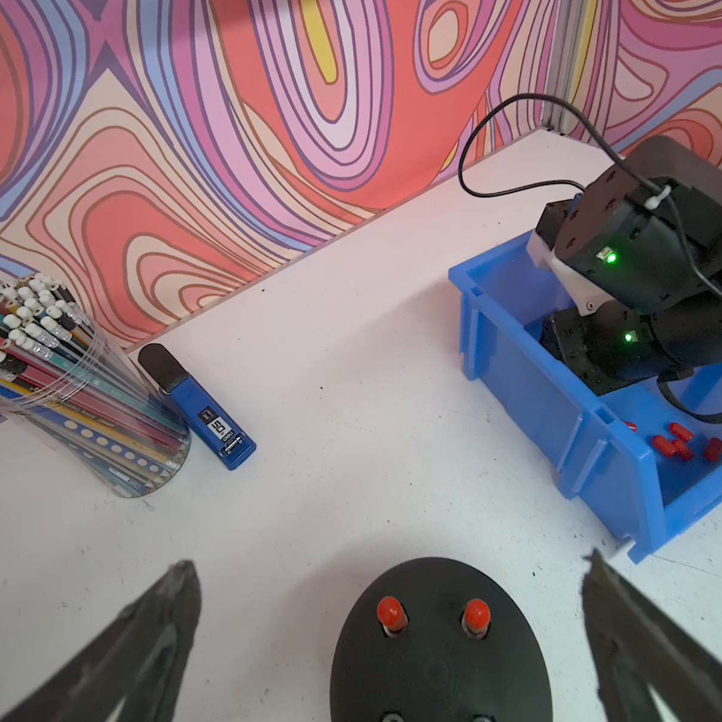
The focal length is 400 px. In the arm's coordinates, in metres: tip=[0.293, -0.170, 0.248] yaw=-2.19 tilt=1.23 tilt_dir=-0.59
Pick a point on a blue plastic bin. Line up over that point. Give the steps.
Blue plastic bin: at (524, 381)
Going straight down, the gripper lands at: (413, 670)
Error right in the image ≈ 0.100 m
Error up in the image ≈ 0.185 m
Image right, in the arm's axes = (cos(yaw), sin(yaw)) = (cos(-2.19), sin(-2.19)) = (-0.580, -0.814)
Image up, in the arm's axes = (-sin(yaw), cos(yaw)) = (0.814, -0.580)
Move = error right × image right + error up × image up = 0.100 × (-0.580, -0.814) + 0.185 × (0.814, -0.580) = (0.093, -0.189) m
Goal = tip + move = (0.293, -0.170) + (0.093, -0.189) = (0.386, -0.359) m
Length of the move = √(0.093² + (-0.189)²) = 0.211 m
Lined up before moving (within 0.02 m)? 0.211 ≥ 0.02, so no
